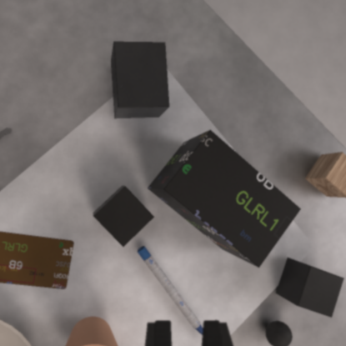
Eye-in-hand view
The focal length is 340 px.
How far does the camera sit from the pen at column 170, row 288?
~38.1 cm
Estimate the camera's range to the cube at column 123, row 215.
~33.9 cm
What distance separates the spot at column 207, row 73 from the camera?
~41.2 cm
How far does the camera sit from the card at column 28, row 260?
~35.6 cm
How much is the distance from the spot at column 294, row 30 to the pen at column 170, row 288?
~136.4 cm
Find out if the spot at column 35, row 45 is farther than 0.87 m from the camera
no
